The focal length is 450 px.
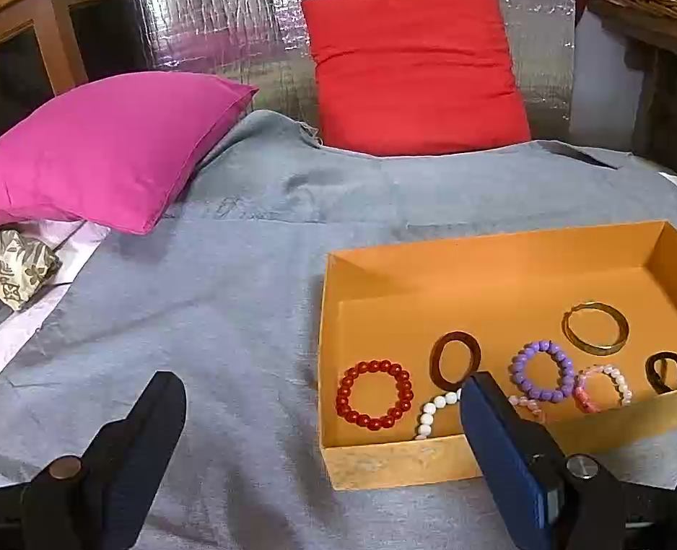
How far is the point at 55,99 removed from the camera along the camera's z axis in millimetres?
546

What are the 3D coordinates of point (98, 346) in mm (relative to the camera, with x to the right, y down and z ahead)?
(-253, 78, 416)

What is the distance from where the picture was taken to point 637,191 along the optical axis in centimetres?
52.8

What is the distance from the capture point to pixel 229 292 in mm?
466

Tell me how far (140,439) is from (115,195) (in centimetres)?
41.3

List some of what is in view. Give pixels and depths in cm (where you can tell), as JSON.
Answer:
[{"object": "orange cardboard tray", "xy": [494, 250], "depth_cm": 39.4}, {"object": "pink cushion", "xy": [104, 149], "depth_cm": 45.0}, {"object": "gold bangle", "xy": [596, 328]}, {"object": "red bead bracelet", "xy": [374, 395]}, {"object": "purple bead bracelet", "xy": [542, 371]}, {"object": "red cushion", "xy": [414, 70], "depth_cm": 75.7}]

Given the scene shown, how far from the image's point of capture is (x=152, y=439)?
0.090 metres

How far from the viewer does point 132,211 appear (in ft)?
1.387

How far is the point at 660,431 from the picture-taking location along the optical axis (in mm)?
259

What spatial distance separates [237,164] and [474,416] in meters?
0.550

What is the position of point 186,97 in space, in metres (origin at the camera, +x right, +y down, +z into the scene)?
(-0.213, -0.251, 0.564)

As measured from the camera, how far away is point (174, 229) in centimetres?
54.8

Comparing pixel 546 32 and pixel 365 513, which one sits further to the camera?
pixel 546 32

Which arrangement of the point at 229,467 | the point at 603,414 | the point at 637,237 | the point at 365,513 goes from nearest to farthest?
the point at 603,414 < the point at 365,513 < the point at 229,467 < the point at 637,237

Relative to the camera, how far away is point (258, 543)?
25.6 cm

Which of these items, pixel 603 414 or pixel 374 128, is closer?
pixel 603 414

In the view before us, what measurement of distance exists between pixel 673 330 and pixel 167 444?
0.434m

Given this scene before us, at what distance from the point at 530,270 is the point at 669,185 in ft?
1.202
